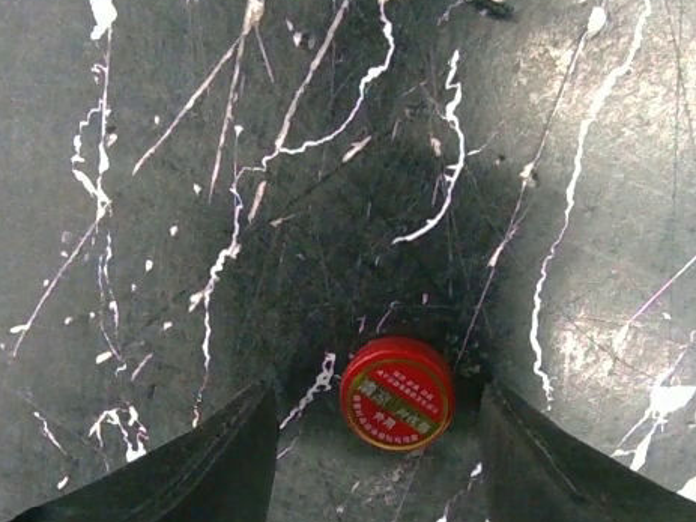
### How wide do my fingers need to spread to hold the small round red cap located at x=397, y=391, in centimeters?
2.5cm

